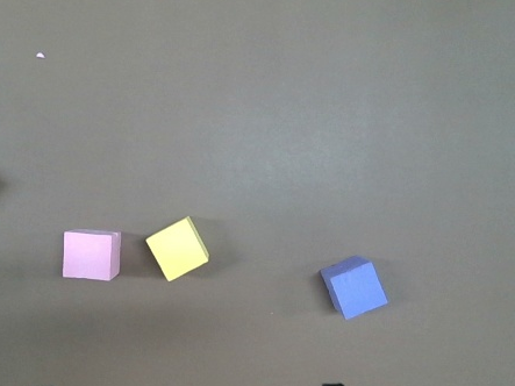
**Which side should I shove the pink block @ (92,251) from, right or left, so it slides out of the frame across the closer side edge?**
Right.

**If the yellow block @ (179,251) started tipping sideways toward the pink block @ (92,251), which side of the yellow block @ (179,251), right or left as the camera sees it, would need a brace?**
Left.

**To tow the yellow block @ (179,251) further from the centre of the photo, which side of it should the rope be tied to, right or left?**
Left.

